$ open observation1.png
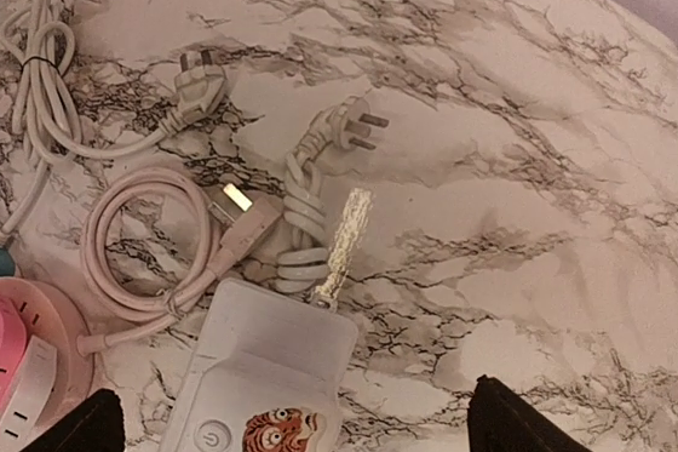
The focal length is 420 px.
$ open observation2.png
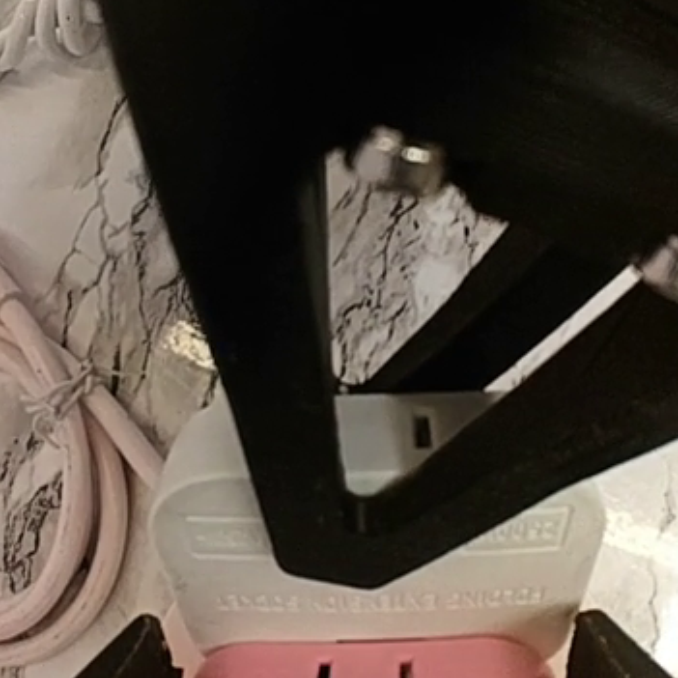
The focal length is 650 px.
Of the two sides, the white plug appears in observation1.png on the left.
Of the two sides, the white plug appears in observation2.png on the right.
